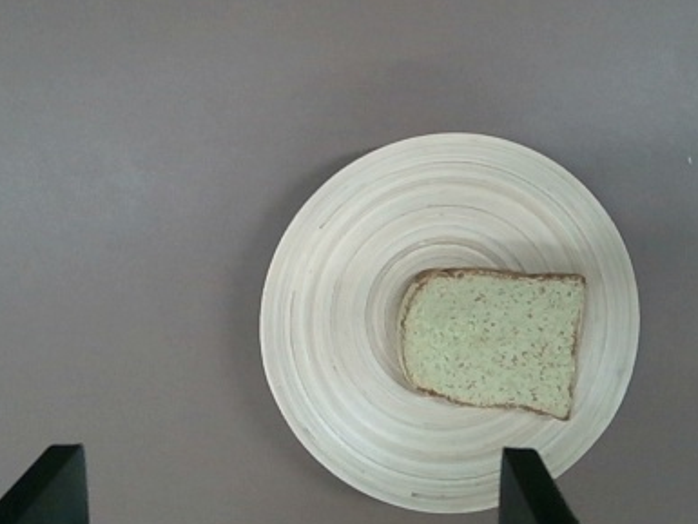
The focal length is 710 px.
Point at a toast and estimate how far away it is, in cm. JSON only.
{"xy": [495, 339], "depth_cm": 56.1}
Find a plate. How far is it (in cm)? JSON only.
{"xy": [332, 325], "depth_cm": 56.7}
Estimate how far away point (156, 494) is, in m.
0.58
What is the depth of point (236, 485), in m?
0.59
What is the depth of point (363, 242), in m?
0.56
